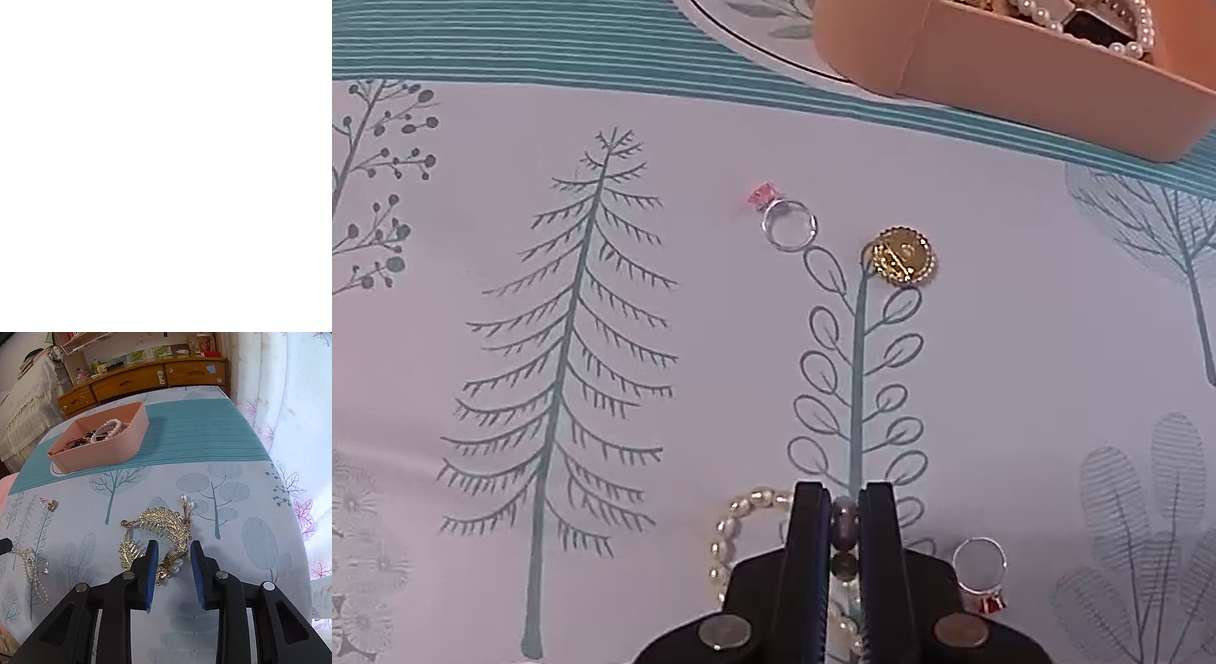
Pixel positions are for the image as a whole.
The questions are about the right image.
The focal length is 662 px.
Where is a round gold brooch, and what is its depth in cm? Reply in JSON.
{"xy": [902, 258], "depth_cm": 20.3}
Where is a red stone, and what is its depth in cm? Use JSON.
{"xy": [982, 577], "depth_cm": 17.2}
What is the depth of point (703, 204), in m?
0.20
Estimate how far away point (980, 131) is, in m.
0.24
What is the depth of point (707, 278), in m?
0.19
